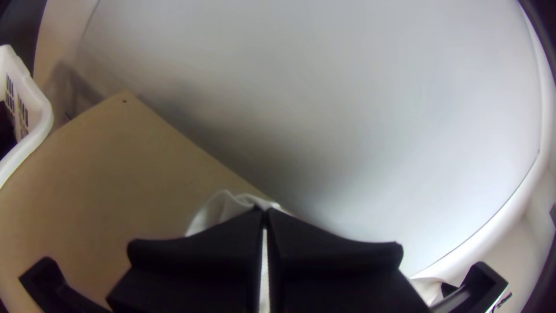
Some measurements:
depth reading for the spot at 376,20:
10.7 inches
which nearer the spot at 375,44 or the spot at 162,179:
the spot at 162,179
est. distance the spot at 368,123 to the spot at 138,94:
21.9 inches
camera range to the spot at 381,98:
14.1 inches
